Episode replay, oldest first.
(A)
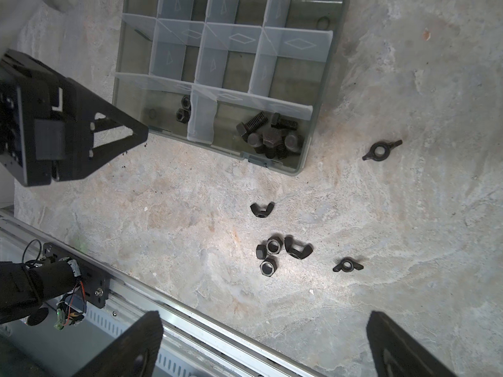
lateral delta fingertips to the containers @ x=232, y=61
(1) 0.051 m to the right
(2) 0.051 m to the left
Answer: (2) 0.051 m to the left
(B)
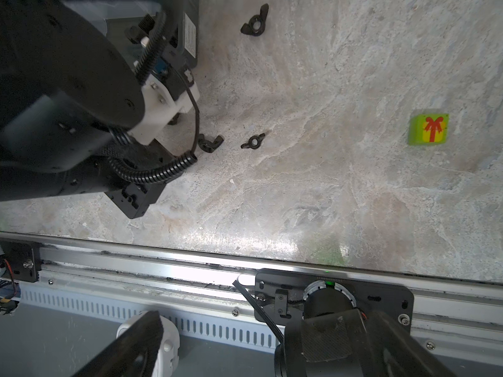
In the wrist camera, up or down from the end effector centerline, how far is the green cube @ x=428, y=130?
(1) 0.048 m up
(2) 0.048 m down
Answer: (1) 0.048 m up
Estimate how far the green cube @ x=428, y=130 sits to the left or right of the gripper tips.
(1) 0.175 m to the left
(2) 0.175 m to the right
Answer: (2) 0.175 m to the right
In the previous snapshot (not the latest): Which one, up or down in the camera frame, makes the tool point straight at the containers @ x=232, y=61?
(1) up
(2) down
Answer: (1) up
